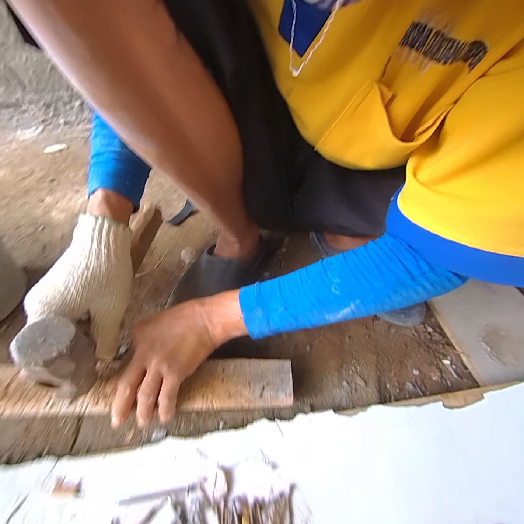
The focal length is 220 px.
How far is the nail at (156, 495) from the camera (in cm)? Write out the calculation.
Edges: (116, 503), (195, 486)
True size ≈ 8.7 cm
Apparent size = √((195 - 116)² + (503 - 486)²) = 81 px
Distance = focal length · true size / apparent size = 220 · 8.7 / 81 = 23.6 cm
